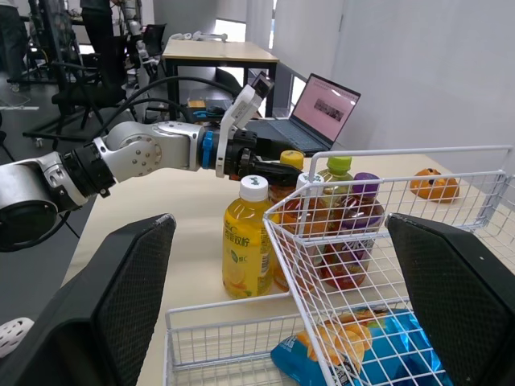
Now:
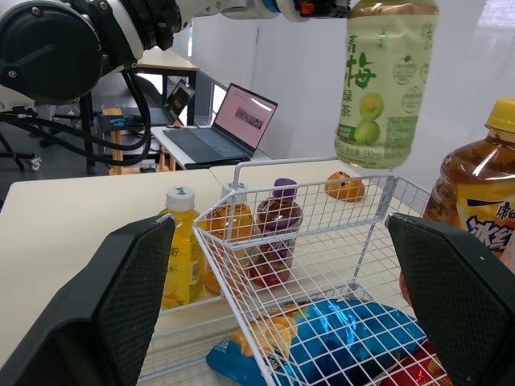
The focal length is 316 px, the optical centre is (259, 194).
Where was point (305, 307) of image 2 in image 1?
[383, 318]
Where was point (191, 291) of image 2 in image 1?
[260, 283]
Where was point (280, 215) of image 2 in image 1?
[359, 213]
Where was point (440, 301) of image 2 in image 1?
on the gripper
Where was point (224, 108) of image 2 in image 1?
[303, 99]
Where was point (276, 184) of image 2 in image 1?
[356, 178]
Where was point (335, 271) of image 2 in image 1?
hidden
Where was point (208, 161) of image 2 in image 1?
hidden
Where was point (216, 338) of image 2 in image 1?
[281, 335]
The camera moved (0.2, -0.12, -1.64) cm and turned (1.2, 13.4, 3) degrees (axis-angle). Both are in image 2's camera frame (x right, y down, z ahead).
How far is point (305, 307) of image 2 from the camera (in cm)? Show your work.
Match in image 1: (383, 318)
Lens distortion: small
Corrected for the turn = (383, 318) rotated by (-1.2, -13.4, -3) degrees = (310, 313)
Shift in y = 313 − 307 = 6 px, too small to triangulate
Depth by eye ≈ 28.4 cm
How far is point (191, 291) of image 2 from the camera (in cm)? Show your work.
Match in image 1: (260, 283)
Lens distortion: small
Corrected for the turn = (260, 283) rotated by (-1.2, -13.4, -3) degrees = (190, 294)
Shift in y = 294 − 291 = 3 px, too small to triangulate
Depth by eye ≈ 37.0 cm
